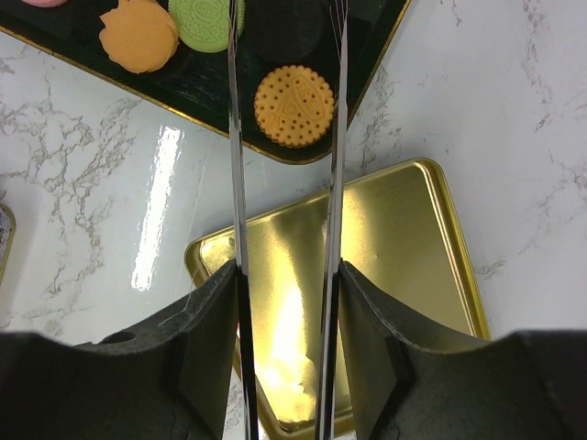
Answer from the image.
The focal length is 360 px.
Query: Who is nearer to the camera, the orange cookie at <294, 100> or the gold tin at <402, 236>?
Result: the orange cookie
Query: Please work out how wide the orange cookie at <294, 100> is. In inches, please.
Result: about 1.8 in
Query: How far is it from the orange cookie at <294, 100> over to the gold tin at <402, 236> in inches?
Result: about 4.5 in
